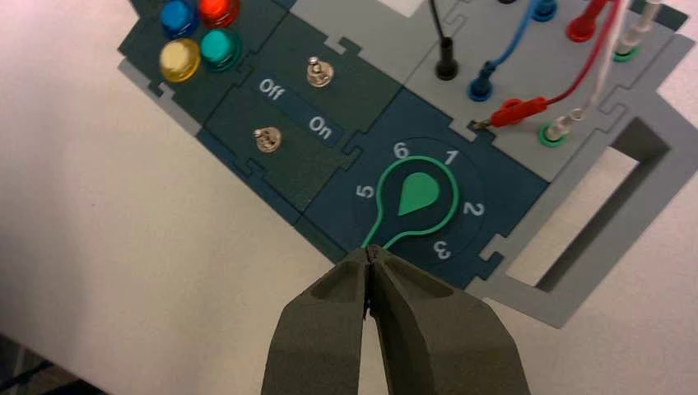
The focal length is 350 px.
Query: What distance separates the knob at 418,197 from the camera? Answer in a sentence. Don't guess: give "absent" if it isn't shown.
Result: From the lens, the knob at 418,197 is about 0.188 m away.
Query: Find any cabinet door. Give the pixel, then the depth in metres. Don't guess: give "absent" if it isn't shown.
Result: absent
